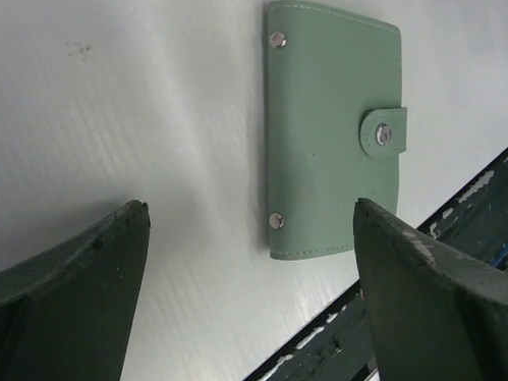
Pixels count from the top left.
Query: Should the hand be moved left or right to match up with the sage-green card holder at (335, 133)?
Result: right
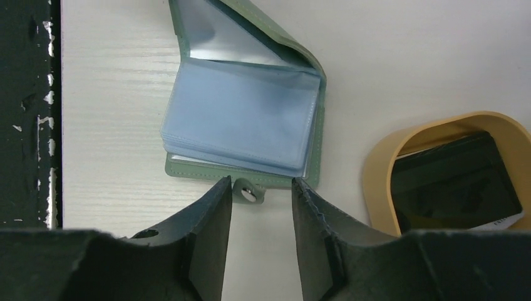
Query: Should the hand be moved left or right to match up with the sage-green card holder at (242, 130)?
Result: left
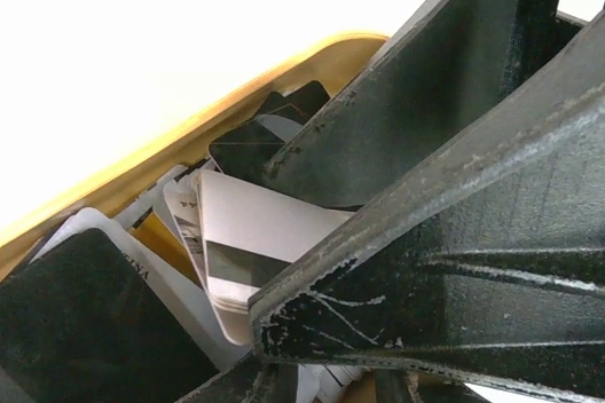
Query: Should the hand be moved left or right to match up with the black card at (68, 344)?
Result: left
